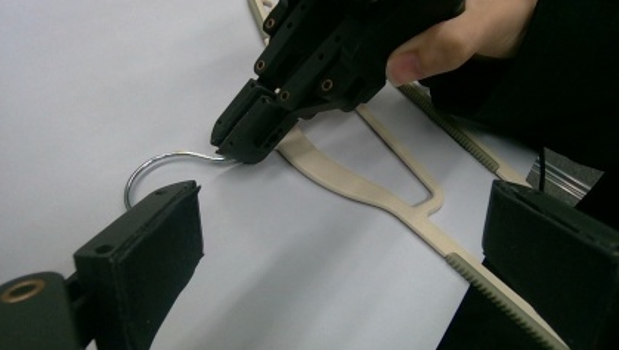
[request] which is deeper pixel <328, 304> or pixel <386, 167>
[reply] pixel <386, 167>
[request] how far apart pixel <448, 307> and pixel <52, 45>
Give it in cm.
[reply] 28.5 centimeters
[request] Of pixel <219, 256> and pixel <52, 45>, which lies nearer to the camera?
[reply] pixel <219, 256>
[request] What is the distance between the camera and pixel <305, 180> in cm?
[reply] 17.5 centimeters
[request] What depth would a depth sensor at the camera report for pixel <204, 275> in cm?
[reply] 13.6 centimeters
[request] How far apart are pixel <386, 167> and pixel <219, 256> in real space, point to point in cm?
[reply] 10.6 centimeters
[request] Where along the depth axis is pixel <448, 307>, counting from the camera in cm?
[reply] 14.3 centimeters
